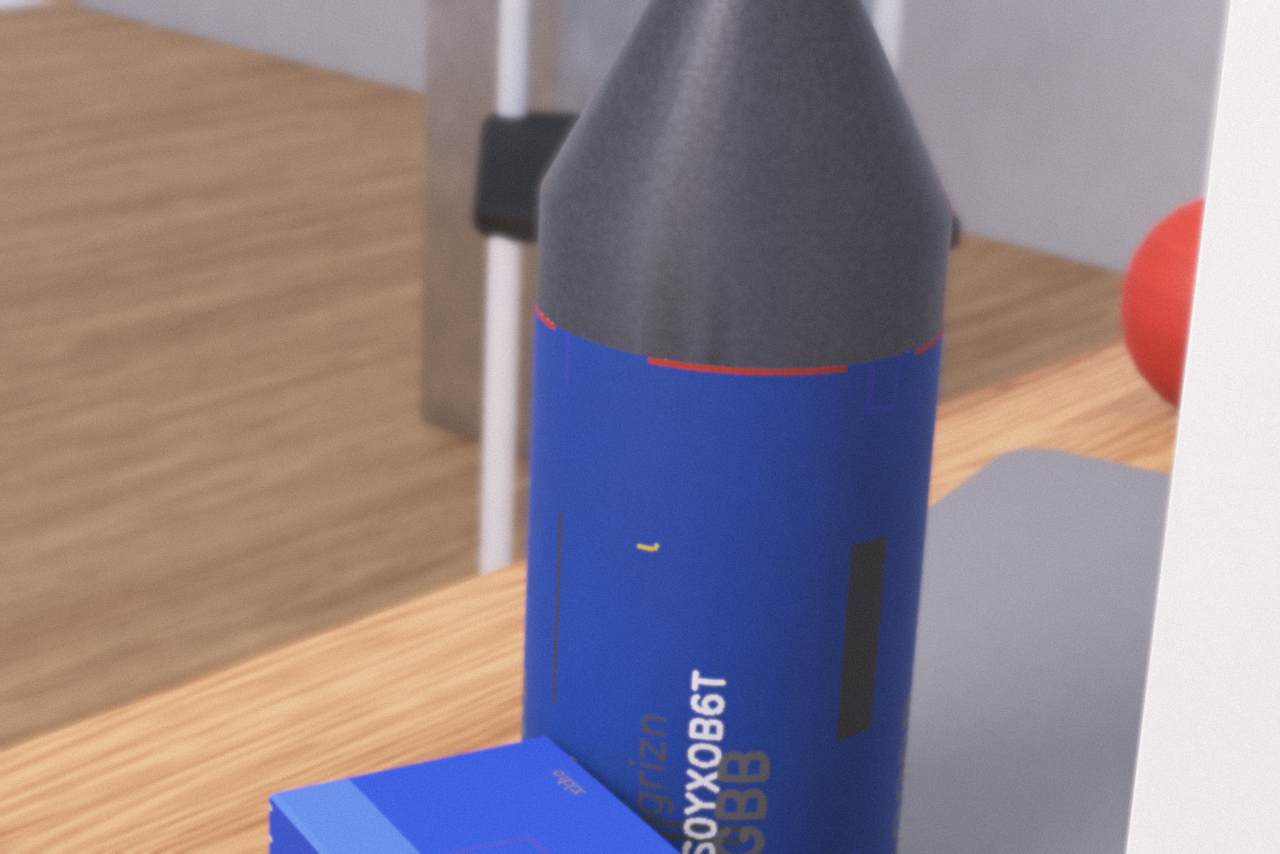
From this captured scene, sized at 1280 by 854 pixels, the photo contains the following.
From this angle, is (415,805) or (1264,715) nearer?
(1264,715)

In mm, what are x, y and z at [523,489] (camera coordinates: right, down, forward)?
(-132, 71, 2874)

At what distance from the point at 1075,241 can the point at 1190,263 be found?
335.0 centimetres

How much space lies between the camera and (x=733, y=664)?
0.363 meters

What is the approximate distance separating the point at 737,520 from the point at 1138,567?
0.724ft

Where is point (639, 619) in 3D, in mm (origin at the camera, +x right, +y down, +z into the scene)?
(0, 28, 364)

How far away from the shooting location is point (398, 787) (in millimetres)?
363

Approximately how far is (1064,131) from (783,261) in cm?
363.1

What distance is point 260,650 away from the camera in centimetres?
243.3

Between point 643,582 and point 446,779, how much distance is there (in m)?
0.041

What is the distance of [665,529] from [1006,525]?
231 mm

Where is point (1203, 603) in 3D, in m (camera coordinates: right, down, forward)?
(0.057, 0.018, 0.255)

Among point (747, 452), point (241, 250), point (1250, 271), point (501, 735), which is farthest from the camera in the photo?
point (241, 250)

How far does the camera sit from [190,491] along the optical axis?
282.2 cm

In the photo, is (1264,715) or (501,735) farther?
(501,735)

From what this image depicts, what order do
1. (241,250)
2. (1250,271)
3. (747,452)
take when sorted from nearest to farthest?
(1250,271) → (747,452) → (241,250)

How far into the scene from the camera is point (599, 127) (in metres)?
0.357

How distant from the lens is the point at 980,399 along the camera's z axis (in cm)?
66.1

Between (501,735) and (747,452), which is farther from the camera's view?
(501,735)

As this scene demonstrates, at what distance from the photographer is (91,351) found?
327.7cm

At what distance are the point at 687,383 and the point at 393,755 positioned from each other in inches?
5.24

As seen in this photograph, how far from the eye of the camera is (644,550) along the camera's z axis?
1.181ft

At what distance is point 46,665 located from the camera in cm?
237.9
